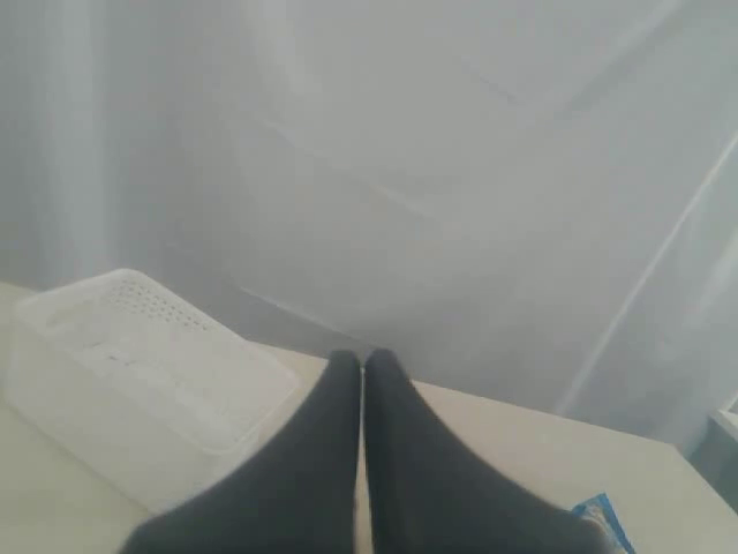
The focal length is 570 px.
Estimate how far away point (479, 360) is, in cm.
122.3
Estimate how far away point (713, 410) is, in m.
1.431
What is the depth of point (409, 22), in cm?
87.6
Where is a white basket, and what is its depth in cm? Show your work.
Position in the image: (152, 391)
Opposite edges: (80, 457), (186, 302)
Size in the image = √((186 - 80)² + (457 - 302)²) = 188 px
Real size ≈ 18.6 cm
Distance from the camera = focal length · real size / size in the image = 570 · 18.6 / 188 = 56.4 cm
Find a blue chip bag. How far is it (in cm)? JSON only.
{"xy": [595, 510], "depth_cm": 61.9}
